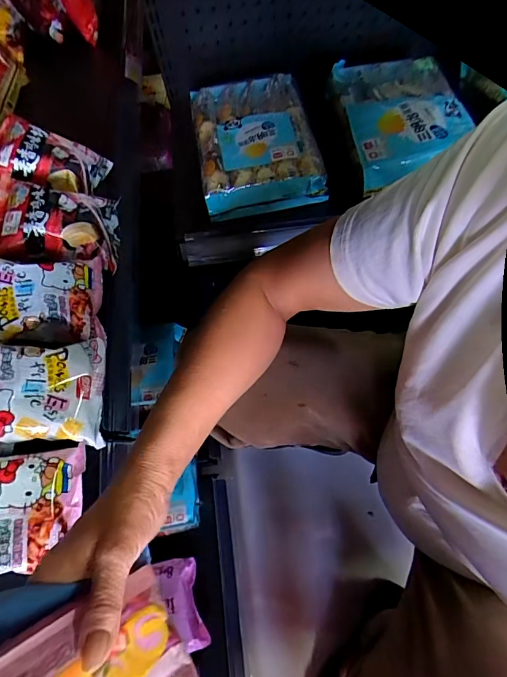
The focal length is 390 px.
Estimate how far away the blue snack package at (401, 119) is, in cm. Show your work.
Opposite edges: (340, 60), (402, 177)
Actual size: about 21.5 cm
Size in the image = sqrt((402 - 340)^2 + (177 - 60)^2) = 132 px
Depth = focal length * actual size / size in the image = 390 * 21.5 / 132 = 63.5 cm
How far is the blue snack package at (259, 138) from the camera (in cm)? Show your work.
Opposite edges: (245, 80), (270, 213)
Actual size: about 22.5 cm
Size in the image = sqrt((270 - 245)^2 + (213 - 80)^2) = 135 px
Depth = focal length * actual size / size in the image = 390 * 22.5 / 135 = 65.0 cm
